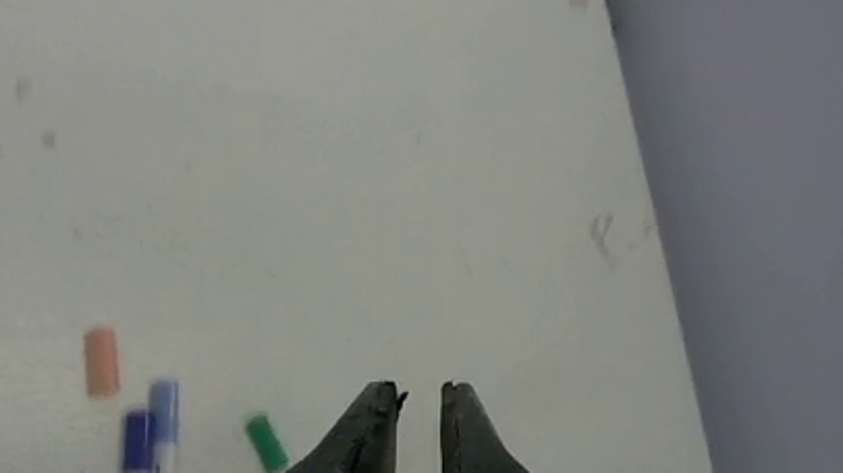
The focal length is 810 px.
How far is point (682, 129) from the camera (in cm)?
80.5
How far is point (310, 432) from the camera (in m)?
0.458
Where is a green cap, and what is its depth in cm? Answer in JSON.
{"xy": [268, 440], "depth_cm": 43.1}
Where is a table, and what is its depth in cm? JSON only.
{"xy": [318, 137], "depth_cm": 51.4}
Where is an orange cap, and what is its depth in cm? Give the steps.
Location: (100, 362)
Edges: (101, 326), (101, 397)
Span in the image = 397 - 326 = 71 px
Actual span ≈ 3.3 cm
Distance from the camera = focal length × actual span / span in the image = 810 × 3.3 / 71 = 37.6 cm
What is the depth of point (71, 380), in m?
0.376
